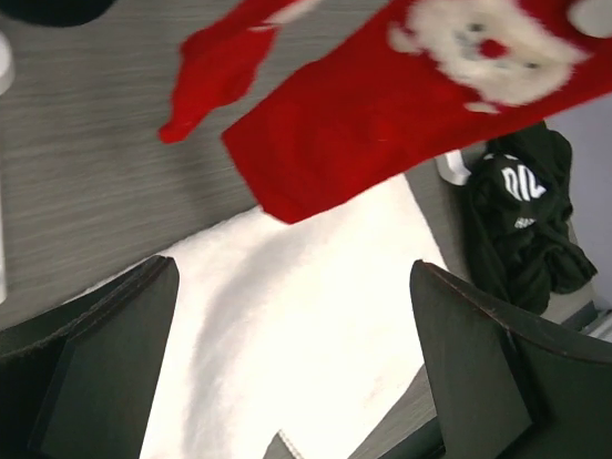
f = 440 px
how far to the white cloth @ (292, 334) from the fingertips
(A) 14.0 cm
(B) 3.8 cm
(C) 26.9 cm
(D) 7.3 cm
C
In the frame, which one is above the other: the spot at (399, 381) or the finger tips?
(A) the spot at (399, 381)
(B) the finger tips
B
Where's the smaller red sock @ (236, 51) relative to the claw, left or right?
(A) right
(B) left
B
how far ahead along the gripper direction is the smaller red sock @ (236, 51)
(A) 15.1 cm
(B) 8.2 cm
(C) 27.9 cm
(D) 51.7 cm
B
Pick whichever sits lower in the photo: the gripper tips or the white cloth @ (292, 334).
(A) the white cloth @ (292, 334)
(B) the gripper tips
A
